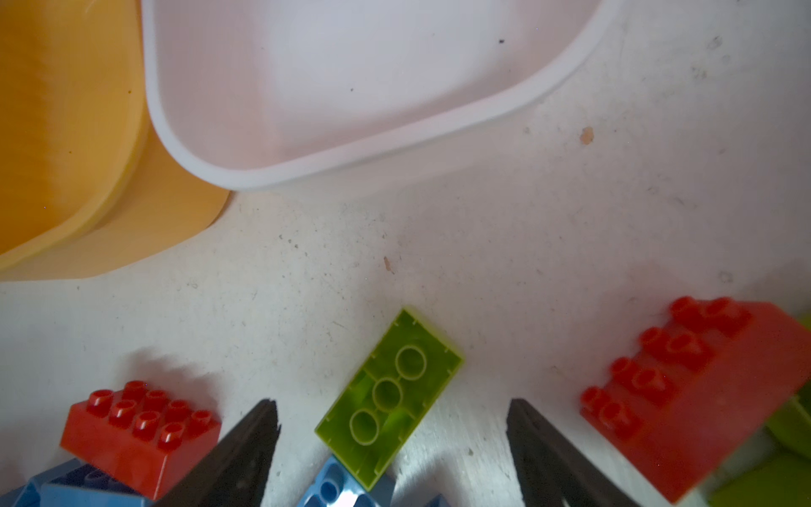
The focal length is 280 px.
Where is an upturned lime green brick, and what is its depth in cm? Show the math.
Position in the image: (407, 363)
Endpoints: (355, 374), (419, 421)
Size in the image = sqrt((419 - 355)^2 + (421 - 374)^2) = 79 px
Real size: about 3.3 cm
Distance = focal length * real size / size in the image = 280 * 3.3 / 79 = 11.7 cm
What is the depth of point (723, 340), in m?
0.093
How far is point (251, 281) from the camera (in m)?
0.163
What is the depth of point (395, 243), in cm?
14.7
